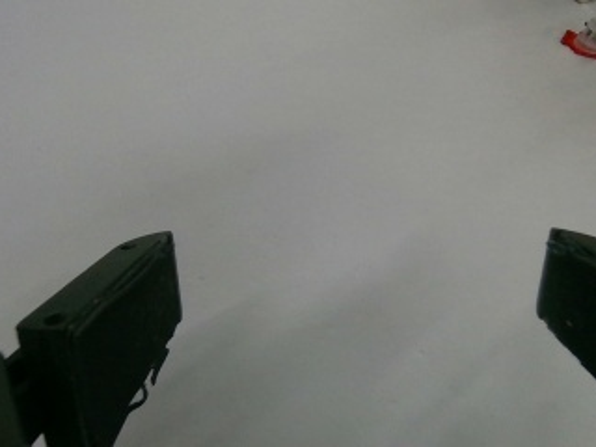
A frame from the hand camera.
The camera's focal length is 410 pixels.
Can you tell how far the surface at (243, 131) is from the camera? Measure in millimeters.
approximately 171 millimeters
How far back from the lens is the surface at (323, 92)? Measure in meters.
approximately 0.188 meters
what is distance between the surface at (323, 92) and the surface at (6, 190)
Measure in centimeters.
approximately 13.2 centimeters
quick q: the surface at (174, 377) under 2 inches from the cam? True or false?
false
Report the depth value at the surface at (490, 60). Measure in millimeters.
approximately 212 millimeters
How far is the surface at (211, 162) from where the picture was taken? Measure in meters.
approximately 0.160 meters
